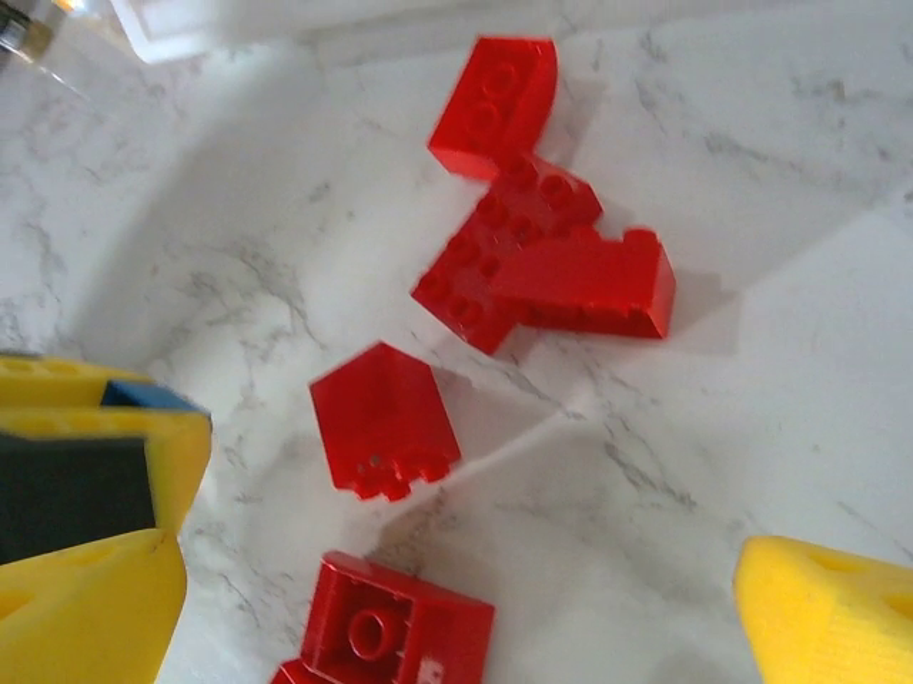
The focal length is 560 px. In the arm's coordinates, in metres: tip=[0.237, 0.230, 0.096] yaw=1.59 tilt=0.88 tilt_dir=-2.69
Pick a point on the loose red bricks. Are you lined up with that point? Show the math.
Loose red bricks: pixel (542, 272)
Where the gripper would land, going straight down: (593, 557)
Gap right in the image: about 0.001 m
Gap up in the image: about 0.077 m
Image right, in the arm's axes = (cos(yaw), sin(yaw)) = (cos(1.59), sin(1.59)) = (-0.019, 1.000)
Image up, in the arm's axes = (-sin(yaw), cos(yaw)) = (-1.000, -0.019)
Move = gap right * image right + gap up * image up = 0.001 * (-0.019, 1.000) + 0.077 * (-1.000, -0.019) = (-0.077, 0.000) m
Target = tip + move = (0.237, 0.230) + (-0.077, 0.000) = (0.160, 0.230) m
Distance to move = sqrt((-0.077)^2 + 0.000^2) = 0.077 m
Lined up (within 0.02 m)? 0.077 >= 0.02, so no
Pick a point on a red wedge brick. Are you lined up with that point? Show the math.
Red wedge brick: pixel (383, 419)
Where the gripper would land, going straight down: (593, 557)
Gap right in the image: about -0.053 m
Gap up in the image: about 0.040 m
Image right, in the arm's axes = (cos(yaw), sin(yaw)) = (cos(1.59), sin(1.59)) = (-0.019, 1.000)
Image up, in the arm's axes = (-sin(yaw), cos(yaw)) = (-1.000, -0.019)
Move = gap right * image right + gap up * image up = -0.053 * (-0.019, 1.000) + 0.040 * (-1.000, -0.019) = (-0.039, -0.054) m
Target = tip + move = (0.237, 0.230) + (-0.039, -0.054) = (0.198, 0.176) m
Distance to move = sqrt((-0.039)^2 + (-0.054)^2) = 0.067 m
Lined up (within 0.02 m)? 0.067 >= 0.02, so no
